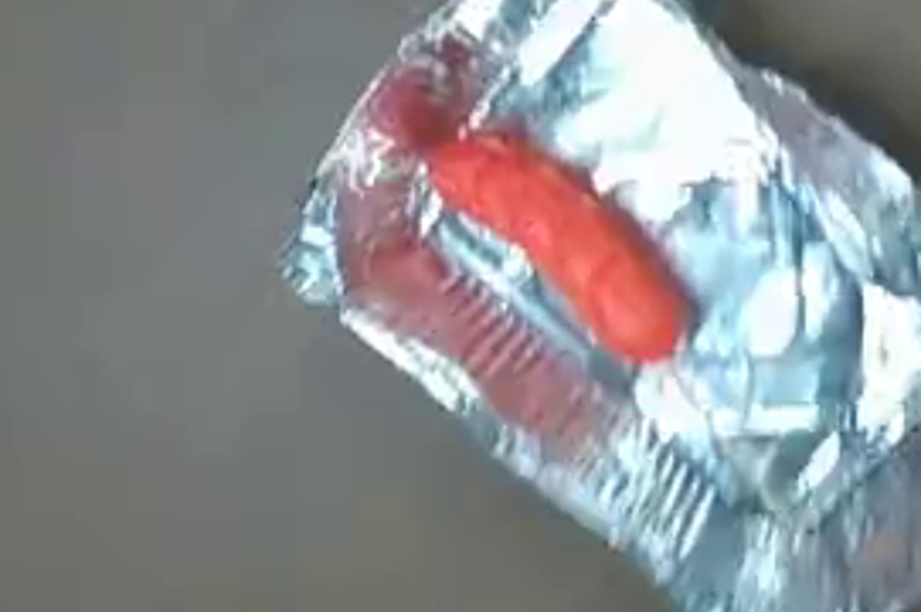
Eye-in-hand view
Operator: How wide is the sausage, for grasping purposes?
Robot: 3.2 cm.
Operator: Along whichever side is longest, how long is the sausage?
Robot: 9.8 cm.
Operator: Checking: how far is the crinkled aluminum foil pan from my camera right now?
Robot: 42.2 cm.
